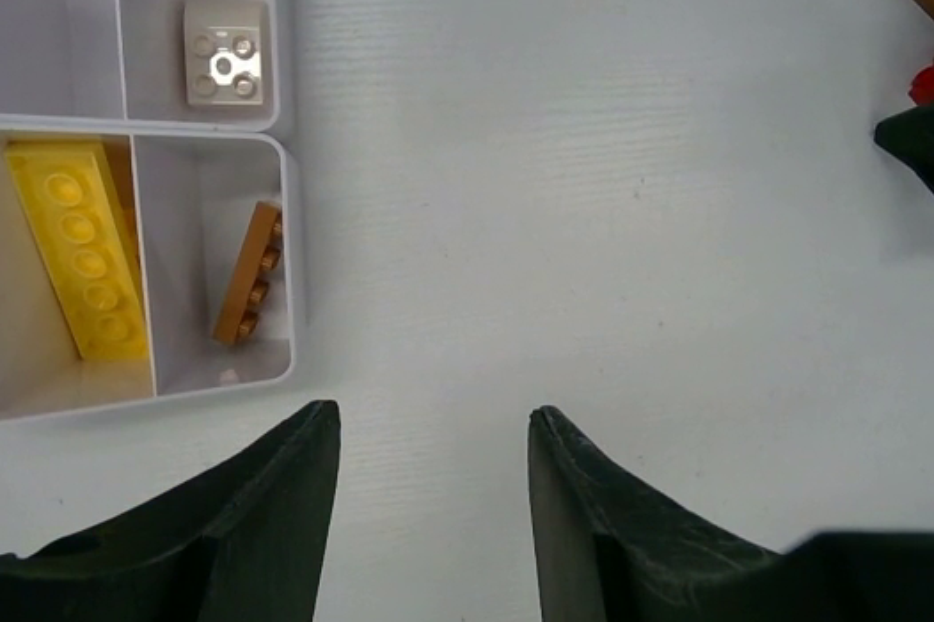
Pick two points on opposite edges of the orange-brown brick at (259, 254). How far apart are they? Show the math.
Real size ≈ 6.4 cm
Endpoints: (230, 346), (276, 204)
Apparent size = √((276 − 230)² + (346 − 204)²) = 149 px
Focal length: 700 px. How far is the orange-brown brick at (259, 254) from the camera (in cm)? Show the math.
Depth = focal length × real size ÷ apparent size = 700 × 6.4 ÷ 149 = 30.1 cm
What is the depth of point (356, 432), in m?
0.352
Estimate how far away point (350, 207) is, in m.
0.331
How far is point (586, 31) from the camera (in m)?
0.330
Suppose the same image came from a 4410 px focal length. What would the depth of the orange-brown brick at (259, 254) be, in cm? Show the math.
Depth = focal length × real size ÷ apparent size = 4410 × 6.4 ÷ 149 = 189.4 cm
